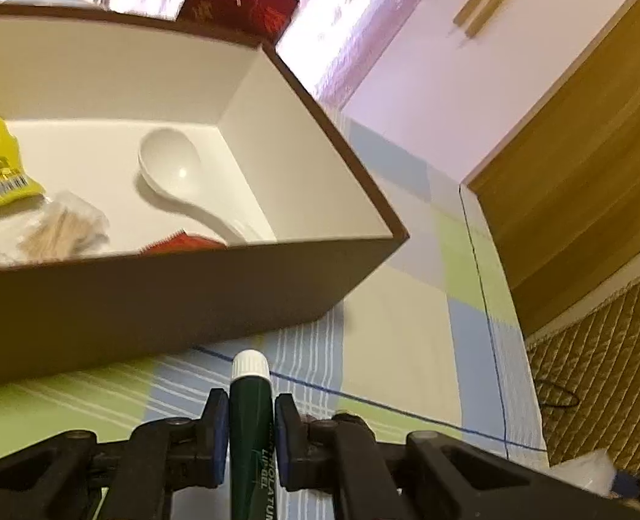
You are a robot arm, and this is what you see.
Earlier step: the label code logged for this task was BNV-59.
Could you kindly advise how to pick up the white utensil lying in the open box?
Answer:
Please grasp it gently by its handle and lift it up clear of the box's sides.
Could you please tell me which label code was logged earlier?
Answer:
It was BNV-59.
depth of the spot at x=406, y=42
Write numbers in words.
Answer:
one hundred twenty-four centimetres
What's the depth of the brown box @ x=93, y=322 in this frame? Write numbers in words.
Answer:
twenty centimetres
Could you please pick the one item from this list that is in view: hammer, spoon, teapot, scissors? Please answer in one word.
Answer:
Spoon
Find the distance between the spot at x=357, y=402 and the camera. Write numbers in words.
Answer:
thirty-six centimetres
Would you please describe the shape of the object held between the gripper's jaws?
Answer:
It is a slim, upright cylinder with a narrower cap on top.
